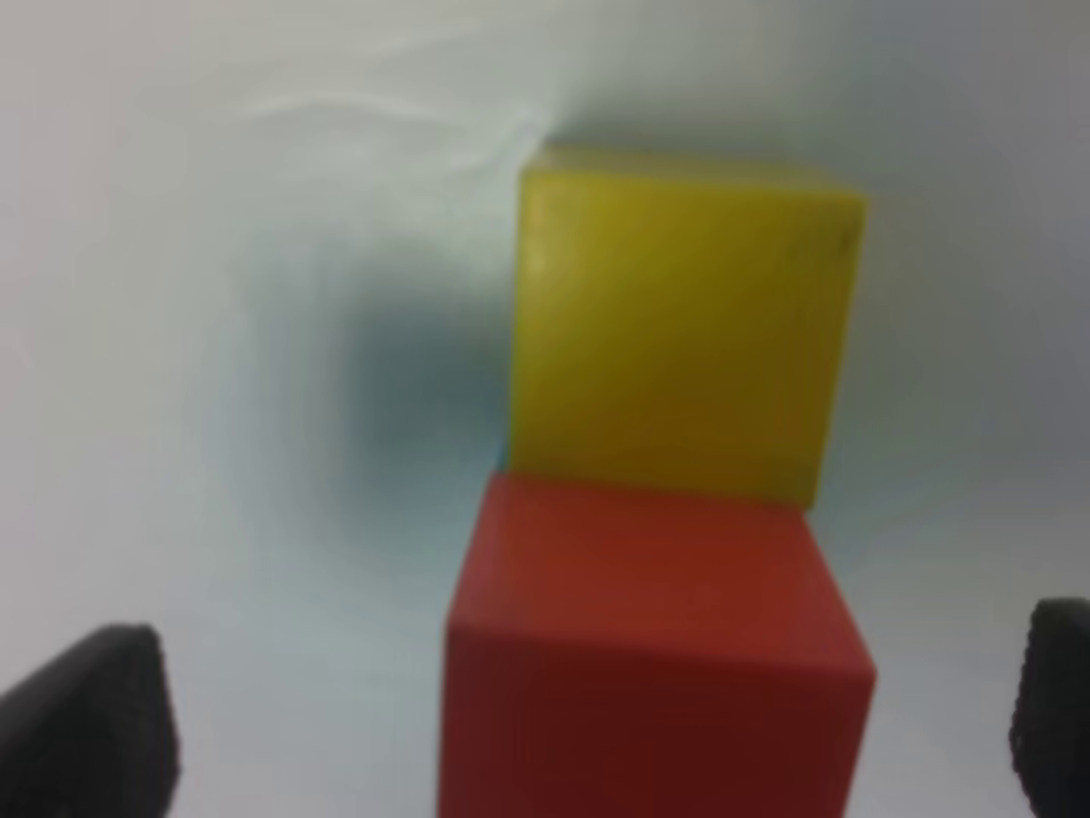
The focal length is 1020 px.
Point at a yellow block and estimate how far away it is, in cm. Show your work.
Pixel: (683, 293)
Edge pixels: (517, 305), (840, 342)
Size in the image = √((840 - 517)² + (342 - 305)²) = 325 px
True size ≈ 3.9 cm
Distance = focal length · true size / size in the image = 1020 · 3.9 / 325 = 12.2 cm
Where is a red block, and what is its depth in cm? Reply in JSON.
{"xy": [656, 655], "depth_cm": 9.8}
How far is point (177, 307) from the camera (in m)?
0.169
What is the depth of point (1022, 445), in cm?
16.2
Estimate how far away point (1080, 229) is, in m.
0.151
